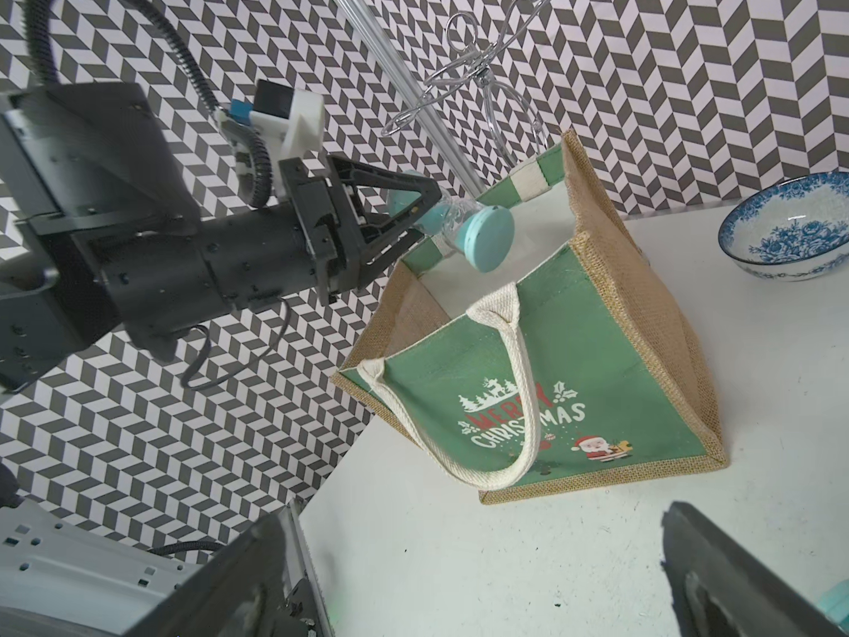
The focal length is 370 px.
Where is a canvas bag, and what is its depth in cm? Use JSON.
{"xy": [577, 333], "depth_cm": 25.0}
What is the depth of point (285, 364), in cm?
70.5
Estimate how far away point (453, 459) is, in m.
0.34
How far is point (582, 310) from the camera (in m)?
0.24
